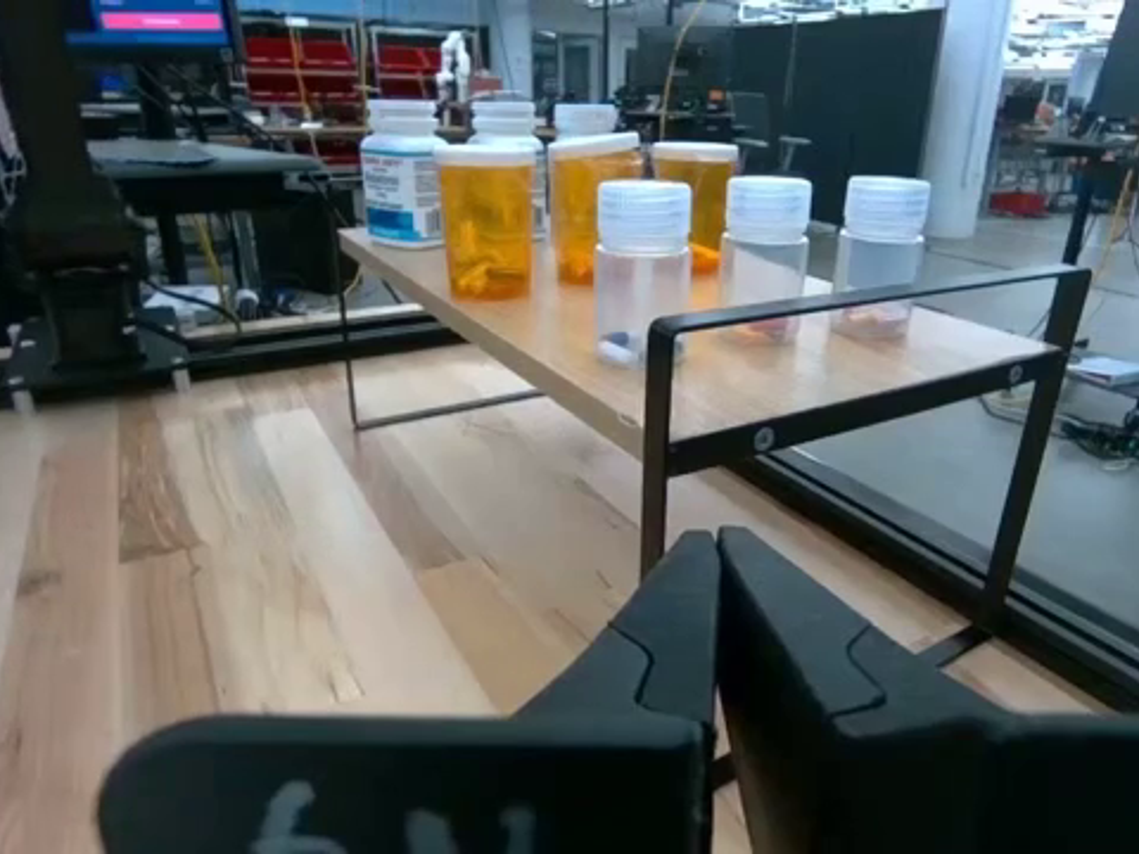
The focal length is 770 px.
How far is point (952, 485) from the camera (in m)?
1.630
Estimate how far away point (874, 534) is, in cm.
43.1
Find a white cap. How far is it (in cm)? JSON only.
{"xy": [644, 205], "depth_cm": 25.8}
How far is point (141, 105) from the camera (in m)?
1.194
